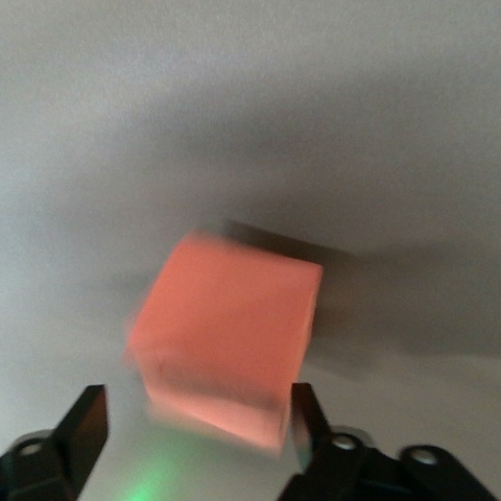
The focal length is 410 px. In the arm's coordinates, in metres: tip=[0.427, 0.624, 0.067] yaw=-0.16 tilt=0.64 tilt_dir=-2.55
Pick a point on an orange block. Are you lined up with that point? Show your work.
Orange block: pixel (229, 340)
Where the gripper would land, going straight down: (199, 399)
Error right in the image ≈ 0.012 m
Error up in the image ≈ 0.034 m
Image right, in the arm's axes = (cos(yaw), sin(yaw)) = (cos(-0.16), sin(-0.16)) = (0.987, -0.159)
Image up, in the arm's axes = (-sin(yaw), cos(yaw)) = (0.159, 0.987)
Move = error right × image right + error up × image up = 0.012 × (0.987, -0.159) + 0.034 × (0.159, 0.987) = (0.017, 0.032) m
Target = tip + move = (0.427, 0.624) + (0.017, 0.032) = (0.444, 0.656) m
Length of the move = √(0.017² + 0.032²) = 0.036 m
Lined up (within 0.02 m)? 0.036 ≥ 0.02, so no
